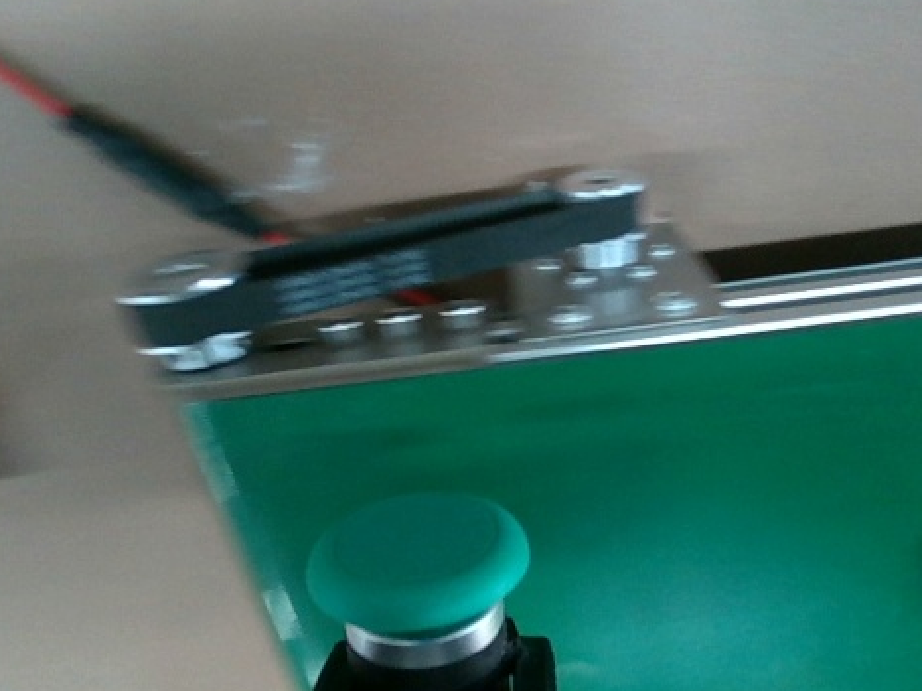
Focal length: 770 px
The estimated width of the green-capped button near (415,563) is 4.0 cm.
The distance between the lens and the green-capped button near (415,563) is 13.5 cm.
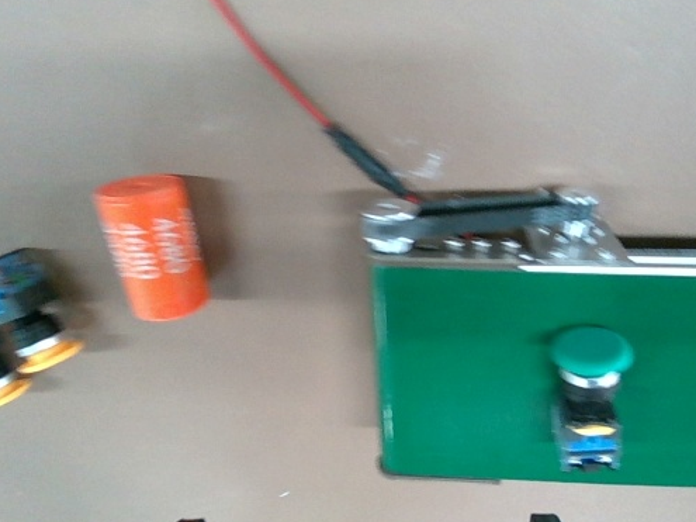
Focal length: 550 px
The estimated width of the orange cylinder near (144,210) is 4.9 cm.
The distance between the lens and the orange cylinder near (144,210) is 30.4 cm.
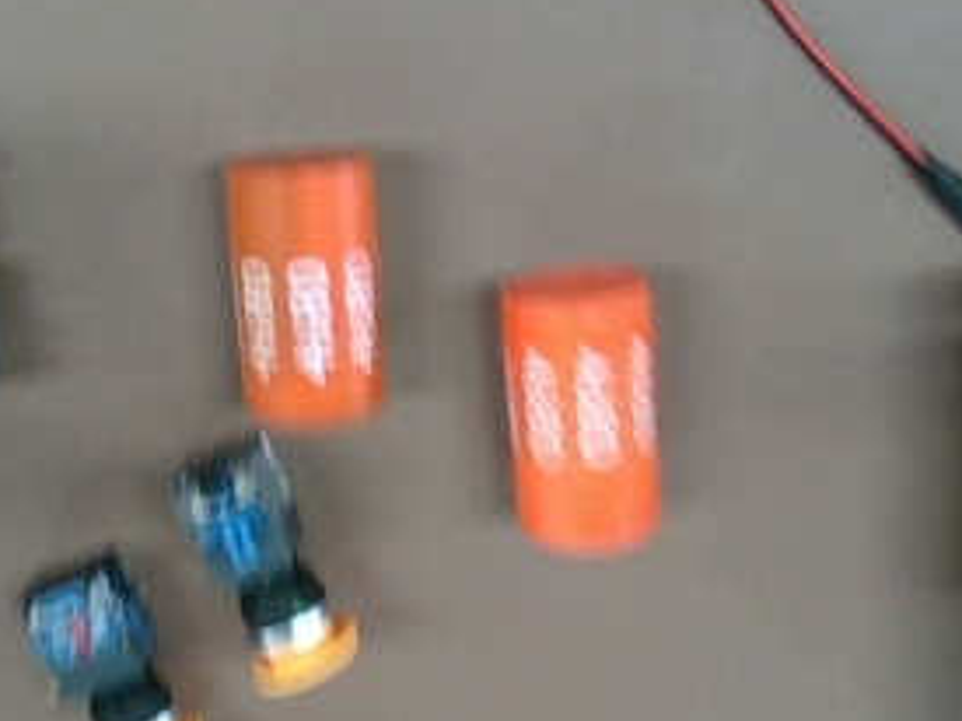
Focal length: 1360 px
The distance between the lens and the orange cylinder near (299,208) is 40.6 cm.
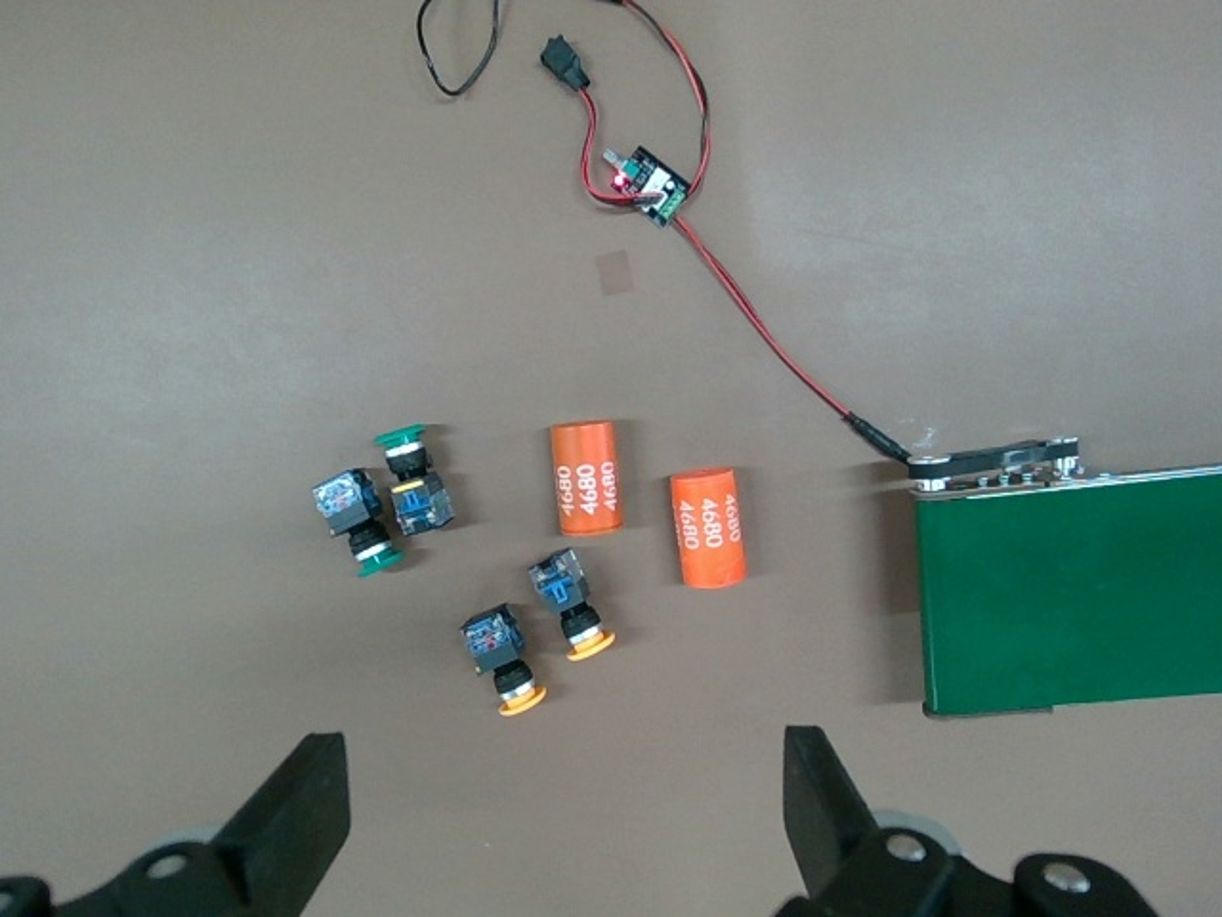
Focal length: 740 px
The distance between the lens and the small circuit board near (642,172) is 52.4 cm.
